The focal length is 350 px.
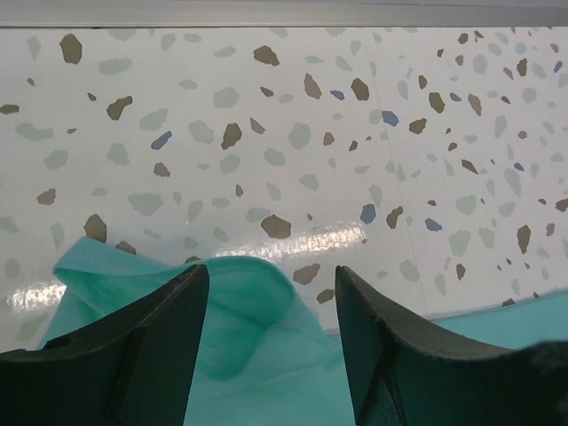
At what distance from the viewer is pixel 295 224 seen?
0.243m

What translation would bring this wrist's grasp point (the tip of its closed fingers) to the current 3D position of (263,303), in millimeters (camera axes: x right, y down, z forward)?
(-9, 30, 69)

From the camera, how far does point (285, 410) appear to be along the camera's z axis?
22.2 cm

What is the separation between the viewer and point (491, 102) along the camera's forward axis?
30.8cm

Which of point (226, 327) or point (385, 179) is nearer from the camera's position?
point (226, 327)

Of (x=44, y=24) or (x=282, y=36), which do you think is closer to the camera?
(x=44, y=24)

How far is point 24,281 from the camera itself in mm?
195

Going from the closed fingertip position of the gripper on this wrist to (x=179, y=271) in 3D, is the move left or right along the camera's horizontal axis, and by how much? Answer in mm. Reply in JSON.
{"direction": "left", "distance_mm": 59}

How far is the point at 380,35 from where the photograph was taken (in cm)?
28.6

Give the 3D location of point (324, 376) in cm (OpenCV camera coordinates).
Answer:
(2.3, 10.8, 23.2)

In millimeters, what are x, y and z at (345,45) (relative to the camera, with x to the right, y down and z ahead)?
(45, -136, 276)

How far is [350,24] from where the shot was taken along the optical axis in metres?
0.281

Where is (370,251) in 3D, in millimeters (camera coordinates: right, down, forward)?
(59, 26, 255)

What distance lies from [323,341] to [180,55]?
21.2 centimetres

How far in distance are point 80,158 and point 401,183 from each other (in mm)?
225

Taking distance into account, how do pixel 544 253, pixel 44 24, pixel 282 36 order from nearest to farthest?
1. pixel 44 24
2. pixel 282 36
3. pixel 544 253

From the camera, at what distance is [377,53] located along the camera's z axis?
28.3cm

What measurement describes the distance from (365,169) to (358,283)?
0.522 feet

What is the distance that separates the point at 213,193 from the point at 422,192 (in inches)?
6.41

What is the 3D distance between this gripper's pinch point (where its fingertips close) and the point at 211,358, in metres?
0.093

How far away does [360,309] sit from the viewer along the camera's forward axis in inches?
3.96

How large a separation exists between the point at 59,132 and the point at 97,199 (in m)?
0.047

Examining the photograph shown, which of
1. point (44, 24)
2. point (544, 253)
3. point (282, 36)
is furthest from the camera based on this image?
point (544, 253)

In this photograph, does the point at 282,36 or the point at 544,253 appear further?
the point at 544,253

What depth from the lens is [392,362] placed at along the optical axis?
7.1 centimetres

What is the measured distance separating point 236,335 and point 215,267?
0.148 ft

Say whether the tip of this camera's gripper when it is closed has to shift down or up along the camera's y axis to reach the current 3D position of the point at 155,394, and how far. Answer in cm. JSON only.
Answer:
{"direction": "down", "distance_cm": 2.2}
